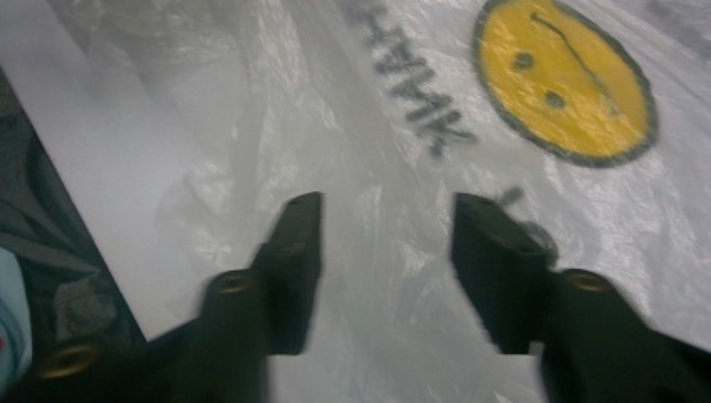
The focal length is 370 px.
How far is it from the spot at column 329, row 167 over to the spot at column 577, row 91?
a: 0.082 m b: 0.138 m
b
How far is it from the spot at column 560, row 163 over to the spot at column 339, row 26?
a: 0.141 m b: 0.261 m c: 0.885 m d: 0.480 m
a
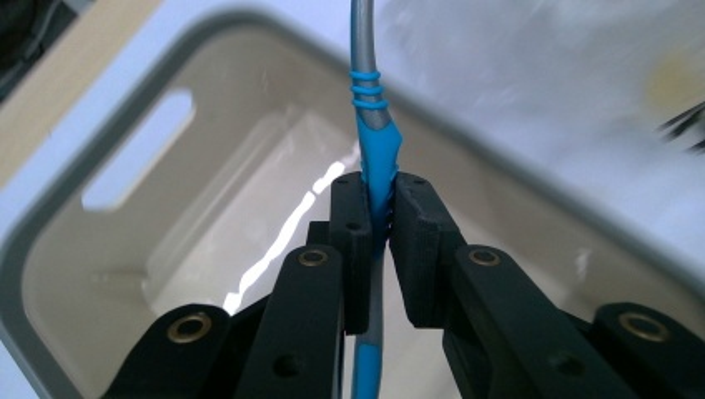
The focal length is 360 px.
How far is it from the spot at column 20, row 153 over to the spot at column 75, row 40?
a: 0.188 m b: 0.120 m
b
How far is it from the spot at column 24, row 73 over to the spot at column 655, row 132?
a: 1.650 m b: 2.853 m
a
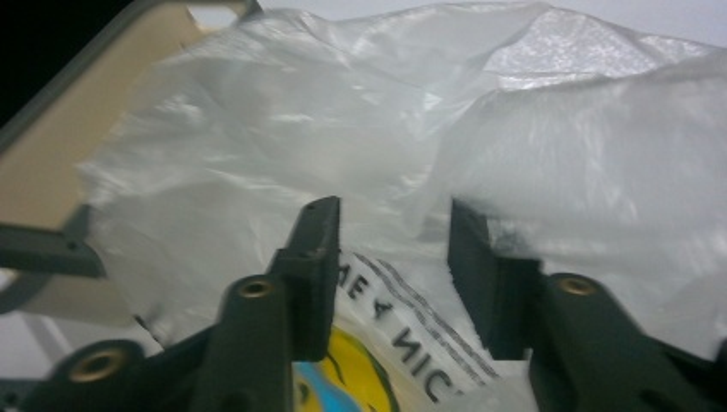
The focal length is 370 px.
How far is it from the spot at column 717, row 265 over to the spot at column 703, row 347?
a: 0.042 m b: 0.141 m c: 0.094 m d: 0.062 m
a
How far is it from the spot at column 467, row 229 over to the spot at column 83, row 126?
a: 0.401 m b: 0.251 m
a
